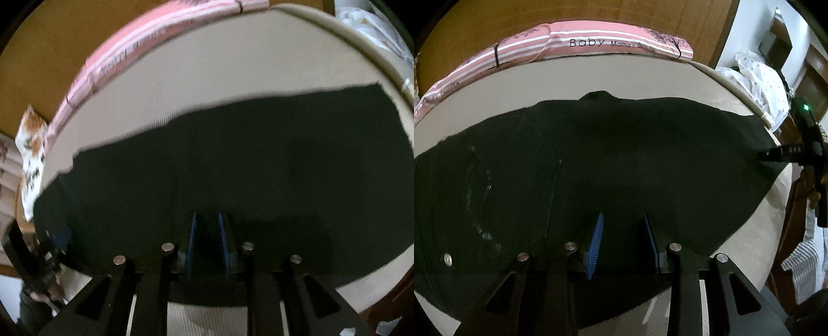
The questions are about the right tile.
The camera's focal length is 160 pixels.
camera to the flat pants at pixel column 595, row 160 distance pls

15.6 cm.

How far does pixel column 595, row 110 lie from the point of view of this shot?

18.9 cm.

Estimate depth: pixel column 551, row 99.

20.5 cm.

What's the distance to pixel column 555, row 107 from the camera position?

18.2 cm.

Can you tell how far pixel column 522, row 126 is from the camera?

15.7 cm.

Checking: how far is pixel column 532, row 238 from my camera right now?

10.9 cm.

